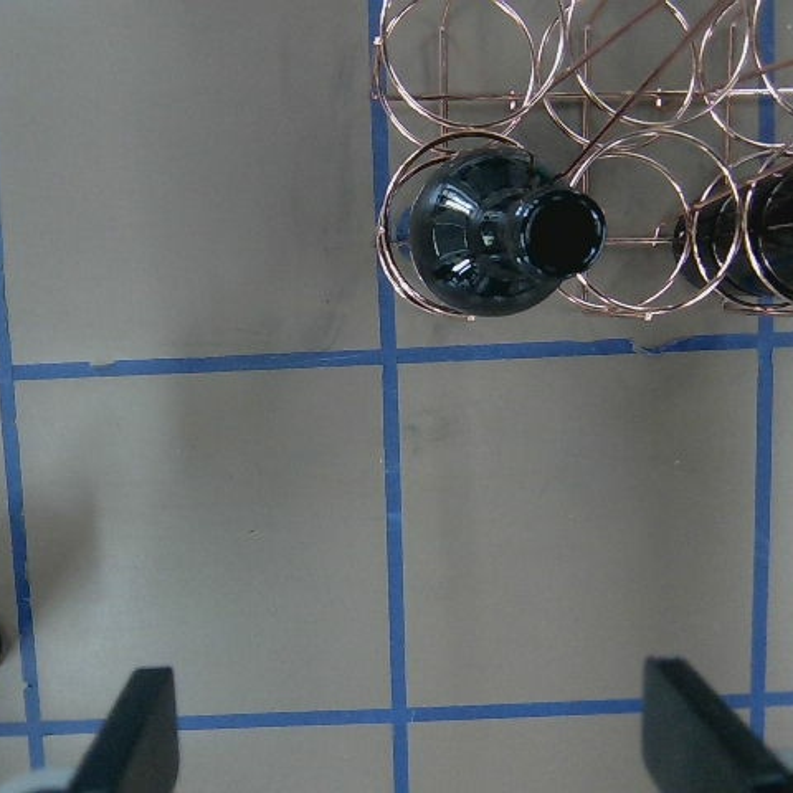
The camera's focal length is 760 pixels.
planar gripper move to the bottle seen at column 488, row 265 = Right: 4.2 centimeters / up: 9.7 centimeters
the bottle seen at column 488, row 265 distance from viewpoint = 29.6 centimeters
